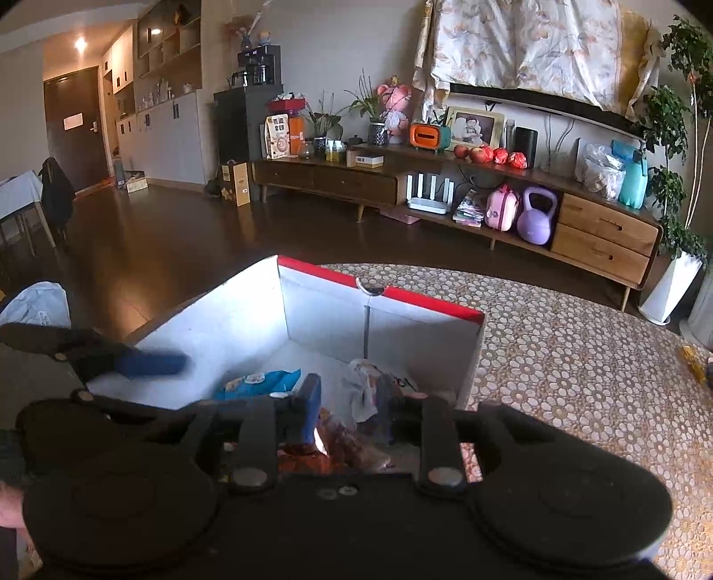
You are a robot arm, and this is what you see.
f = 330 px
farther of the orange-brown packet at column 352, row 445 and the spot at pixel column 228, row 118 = spot at pixel column 228, row 118
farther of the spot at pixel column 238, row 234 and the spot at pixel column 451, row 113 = spot at pixel column 238, row 234
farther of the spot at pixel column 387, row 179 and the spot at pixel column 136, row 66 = spot at pixel column 136, row 66
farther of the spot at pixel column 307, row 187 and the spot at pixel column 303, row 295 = spot at pixel column 307, row 187
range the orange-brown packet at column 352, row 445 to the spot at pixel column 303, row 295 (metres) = 0.16
